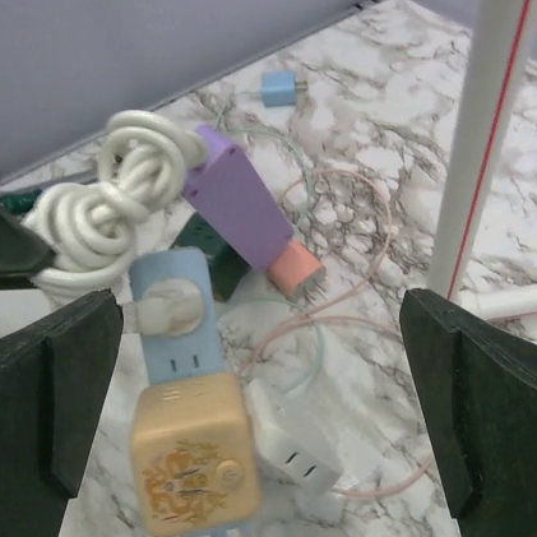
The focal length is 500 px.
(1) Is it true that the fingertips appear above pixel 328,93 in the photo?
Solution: No.
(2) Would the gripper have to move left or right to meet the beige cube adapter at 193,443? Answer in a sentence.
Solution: Relative to the gripper, the beige cube adapter at 193,443 is on the left.
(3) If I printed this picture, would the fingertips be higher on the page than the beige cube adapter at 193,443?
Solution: Yes.
